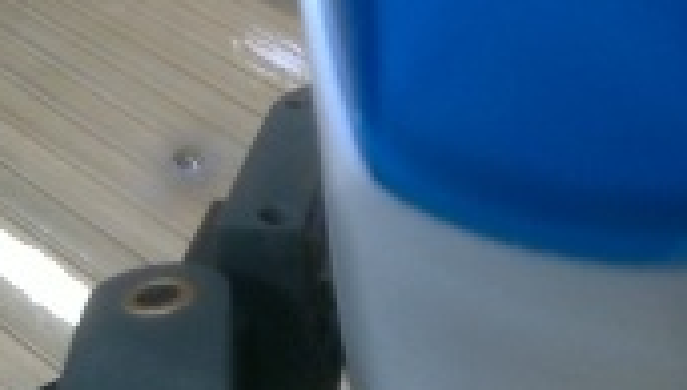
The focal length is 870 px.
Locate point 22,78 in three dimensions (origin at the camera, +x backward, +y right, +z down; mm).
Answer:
(-255, -90, -34)

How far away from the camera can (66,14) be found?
26.8 centimetres

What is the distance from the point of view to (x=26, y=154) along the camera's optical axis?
0.24 metres

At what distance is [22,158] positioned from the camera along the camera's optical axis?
0.783ft

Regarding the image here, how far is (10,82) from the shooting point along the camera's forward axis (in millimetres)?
253

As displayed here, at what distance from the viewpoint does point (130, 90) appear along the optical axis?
25.1cm

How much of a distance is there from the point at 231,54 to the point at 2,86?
6.4 cm

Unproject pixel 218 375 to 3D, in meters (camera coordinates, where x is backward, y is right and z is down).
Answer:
(-0.065, -0.009, 0.013)

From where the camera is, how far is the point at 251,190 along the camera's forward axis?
85mm

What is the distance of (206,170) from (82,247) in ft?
0.12

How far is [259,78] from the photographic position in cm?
25.2

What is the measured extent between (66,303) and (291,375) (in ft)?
0.48

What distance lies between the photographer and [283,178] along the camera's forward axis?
8.7 cm

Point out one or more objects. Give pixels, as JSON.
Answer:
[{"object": "blue-and-white tube", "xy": [584, 10]}]
